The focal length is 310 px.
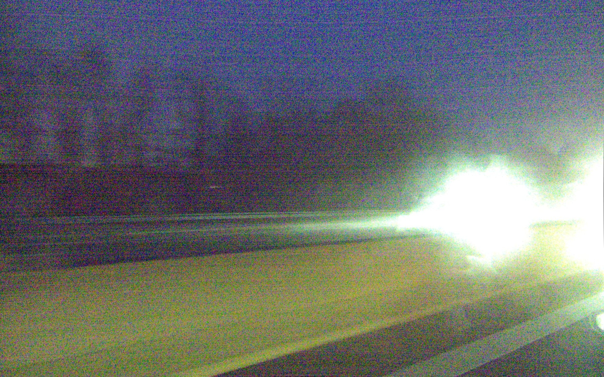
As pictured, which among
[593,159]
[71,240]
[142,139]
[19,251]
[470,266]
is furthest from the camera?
[593,159]

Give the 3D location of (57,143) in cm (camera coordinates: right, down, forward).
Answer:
(-2965, -544, 3716)

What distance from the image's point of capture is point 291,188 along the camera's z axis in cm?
4012

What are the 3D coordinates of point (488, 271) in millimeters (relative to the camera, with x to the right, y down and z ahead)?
(2902, 1226, 4876)

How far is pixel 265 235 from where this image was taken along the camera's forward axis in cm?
1551

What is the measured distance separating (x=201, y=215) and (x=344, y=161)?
2268cm

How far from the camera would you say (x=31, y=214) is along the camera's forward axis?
22.4 m

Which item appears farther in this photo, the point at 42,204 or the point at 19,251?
the point at 42,204

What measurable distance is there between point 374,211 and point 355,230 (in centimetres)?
2191

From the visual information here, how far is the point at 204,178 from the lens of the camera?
36.2 metres

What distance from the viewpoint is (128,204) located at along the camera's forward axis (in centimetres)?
2859

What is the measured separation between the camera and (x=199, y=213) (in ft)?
92.6

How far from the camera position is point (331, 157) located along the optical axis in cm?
4471

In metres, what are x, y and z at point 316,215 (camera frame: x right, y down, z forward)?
(1.37, 2.73, 34.81)

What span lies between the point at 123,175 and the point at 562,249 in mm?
33536

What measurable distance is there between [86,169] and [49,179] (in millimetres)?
3132

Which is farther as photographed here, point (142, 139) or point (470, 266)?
point (142, 139)

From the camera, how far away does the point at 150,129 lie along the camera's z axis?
35841mm

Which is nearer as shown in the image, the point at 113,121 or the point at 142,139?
the point at 113,121

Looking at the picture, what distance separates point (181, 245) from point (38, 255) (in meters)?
4.61

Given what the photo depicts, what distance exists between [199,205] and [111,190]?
7959 millimetres

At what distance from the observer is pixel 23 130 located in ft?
98.7

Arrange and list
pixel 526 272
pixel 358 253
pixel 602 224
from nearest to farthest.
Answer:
pixel 358 253 → pixel 526 272 → pixel 602 224
